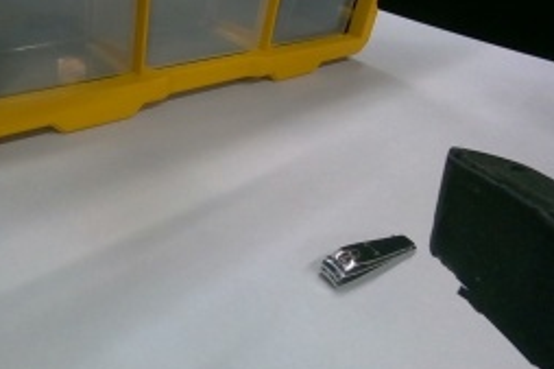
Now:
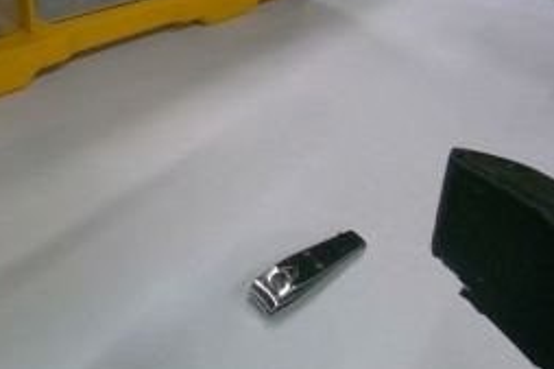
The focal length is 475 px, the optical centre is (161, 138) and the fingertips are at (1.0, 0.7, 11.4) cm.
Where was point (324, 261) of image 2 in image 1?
[381, 251]
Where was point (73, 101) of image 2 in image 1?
[170, 130]
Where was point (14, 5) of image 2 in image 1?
[129, 53]
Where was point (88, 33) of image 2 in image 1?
[182, 79]
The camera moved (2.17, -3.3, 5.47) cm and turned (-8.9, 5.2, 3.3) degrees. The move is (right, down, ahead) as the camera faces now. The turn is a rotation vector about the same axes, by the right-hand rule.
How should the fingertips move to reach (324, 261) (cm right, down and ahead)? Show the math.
Match in image 1: (381, 251)
Lens distortion: small
Without the rotation = (381, 251) rotated by (8.9, -5.2, -3.3) degrees = (330, 162)
Disparity in y = 162 − 261 = -99 px
Pixels from centre = 162 − 138 = 24 px
Depth = (focal length × move down − pixels from centre × move ahead) ÷ disparity = (475 × (-3.3) − 24 × 5.47) ÷ (-99) = (-1567.5 − 131.28) ÷ (-99) = -1698.78 ÷ (-99) = 17.2 cm
Right of the camera = (x − centre x) × depth ÷ focal length = (324 − 161) × 17.2 ÷ 475 = 5.9 cm
Down from the camera = (y − centre y) × depth ÷ focal length = (261 − 138) × 17.2 ÷ 475 = 4.5 cm
From the fingertips = (right, down, depth) − fingertips = (5.9, 4.5, 17.2) − (1.0, 0.7, 11.4) = (4.9, 3.8, 5.8) cm
Is that point where the fingertips would close? no
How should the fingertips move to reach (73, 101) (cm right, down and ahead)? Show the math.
Match in image 1: (170, 130)
Lens distortion: small
Without the rotation = (170, 130) rotated by (8.9, -5.2, -3.3) degrees = (124, 56)
Disparity in x = 124 − 73 = 51 px
Pixels from centre = 124 − 161 = -37 px
Depth = (focal length × move right − pixels from centre × move ahead) ÷ disparity = (475 × 2.17 − (-37) × 5.47) ÷ 51 = (1030.75 − (-202.39)) ÷ 51 = 1233.14 ÷ 51 = 24.2 cm
Right of the camera = (x − centre x) × depth ÷ focal length = (73 − 161) × 24.2 ÷ 475 = -4.5 cm
Down from the camera = (y − centre y) × depth ÷ focal length = (101 − 138) × 24.2 ÷ 475 = -1.9 cm
From the fingertips = (right, down, depth) − fingertips = (-4.5, -1.9, 24.2) − (1.0, 0.7, 11.4) = (-5.5, -2.6, 12.8) cm
Is that point where the fingertips would close? no
